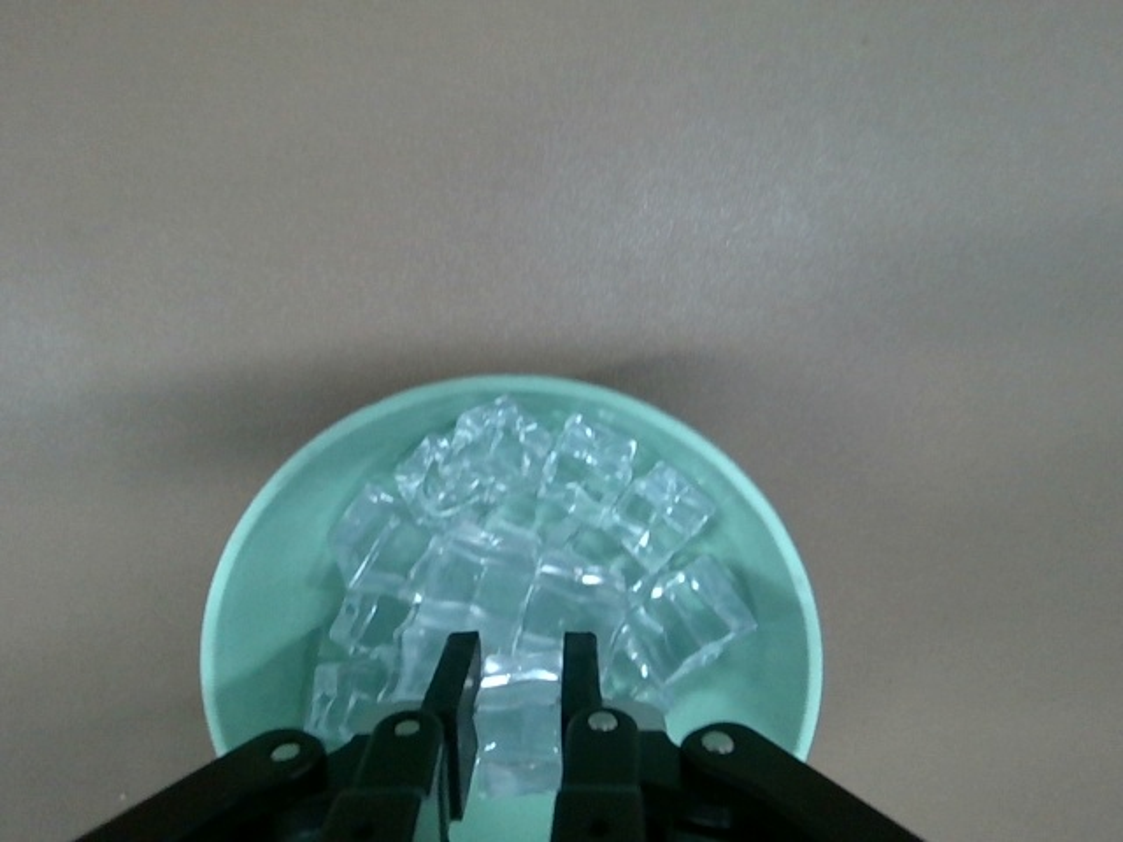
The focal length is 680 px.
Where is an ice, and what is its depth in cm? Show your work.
Pixel: (660, 513)
Opposite edges: (625, 546), (689, 483)
Span in pixels = √((689 - 625)² + (546 - 483)²) = 90 px
Real span ≈ 2.2 cm
Depth = focal length · real span / span in pixels = 680 · 2.2 / 90 = 16.6 cm
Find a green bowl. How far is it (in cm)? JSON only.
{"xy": [274, 588], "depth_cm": 16.0}
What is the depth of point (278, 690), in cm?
16.5
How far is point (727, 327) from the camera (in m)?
0.19
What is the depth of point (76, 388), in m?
0.19
